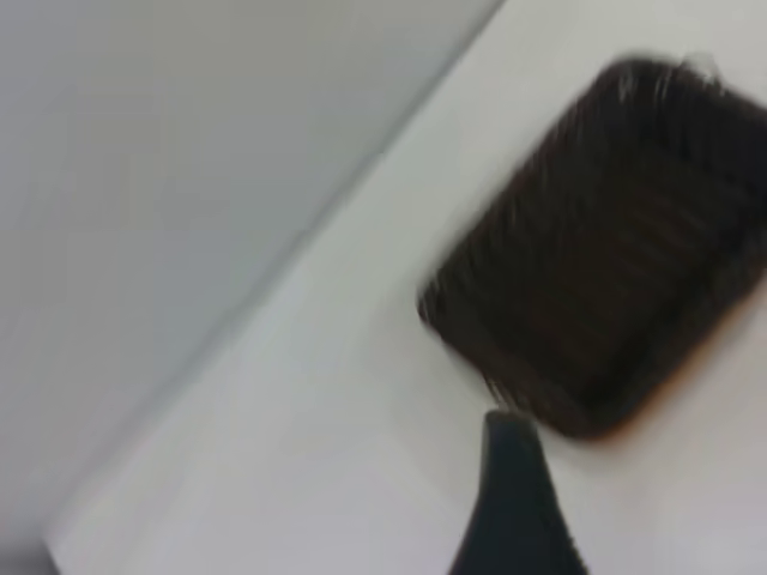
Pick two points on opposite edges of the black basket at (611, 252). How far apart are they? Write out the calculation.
True span ~ 32.5 cm
Opposite edges: (499, 391), (745, 97)
Span in the image = sqrt((745 - 499)**2 + (391 - 97)**2) = 383 px
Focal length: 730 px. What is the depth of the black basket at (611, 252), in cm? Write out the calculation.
Depth = focal length * true span / span in the image = 730 * 32.5 / 383 = 61.9 cm
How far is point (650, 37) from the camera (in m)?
0.782
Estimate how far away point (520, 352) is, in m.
0.675
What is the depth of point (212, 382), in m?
0.822
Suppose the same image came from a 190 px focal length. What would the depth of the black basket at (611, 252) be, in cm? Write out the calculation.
Depth = focal length * true span / span in the image = 190 * 32.5 / 383 = 16.1 cm
